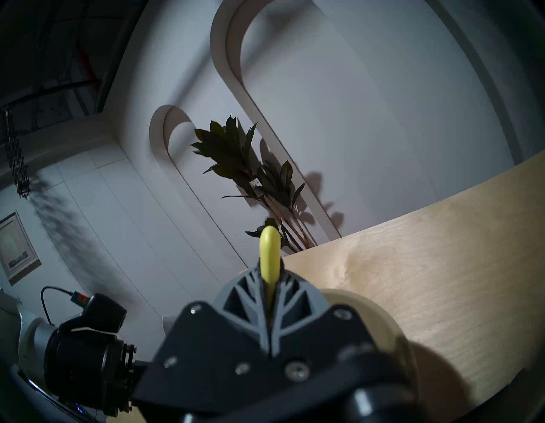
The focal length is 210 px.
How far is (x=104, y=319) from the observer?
17.1 cm

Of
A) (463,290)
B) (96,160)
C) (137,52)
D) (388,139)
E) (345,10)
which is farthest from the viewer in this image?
(96,160)

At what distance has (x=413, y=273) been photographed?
265mm

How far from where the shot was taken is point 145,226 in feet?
7.450

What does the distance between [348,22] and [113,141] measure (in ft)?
9.037

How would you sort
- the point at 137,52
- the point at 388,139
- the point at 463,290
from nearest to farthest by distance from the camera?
the point at 463,290, the point at 388,139, the point at 137,52

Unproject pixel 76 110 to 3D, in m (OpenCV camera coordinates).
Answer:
(-3.340, -1.738, 2.883)

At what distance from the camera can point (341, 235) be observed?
1756 millimetres

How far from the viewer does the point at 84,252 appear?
1745 millimetres

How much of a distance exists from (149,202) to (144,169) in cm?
39.6

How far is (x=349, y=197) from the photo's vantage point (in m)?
1.582

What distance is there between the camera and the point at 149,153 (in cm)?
220.1

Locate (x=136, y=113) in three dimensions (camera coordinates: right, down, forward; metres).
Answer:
(-1.435, -1.044, 2.038)

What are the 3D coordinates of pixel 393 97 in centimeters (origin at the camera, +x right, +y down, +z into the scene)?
(69.2, -63.5, 105.3)

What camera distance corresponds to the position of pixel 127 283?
192.3 cm

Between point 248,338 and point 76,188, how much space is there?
271.7 centimetres

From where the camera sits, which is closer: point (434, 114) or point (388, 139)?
point (434, 114)

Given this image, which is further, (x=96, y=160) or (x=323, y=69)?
(x=96, y=160)

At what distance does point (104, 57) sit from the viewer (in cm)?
244.7

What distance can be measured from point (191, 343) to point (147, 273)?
2.479 m

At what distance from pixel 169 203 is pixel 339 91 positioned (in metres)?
2.127

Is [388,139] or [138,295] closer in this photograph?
[388,139]

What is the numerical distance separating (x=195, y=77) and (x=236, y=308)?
6.289 feet
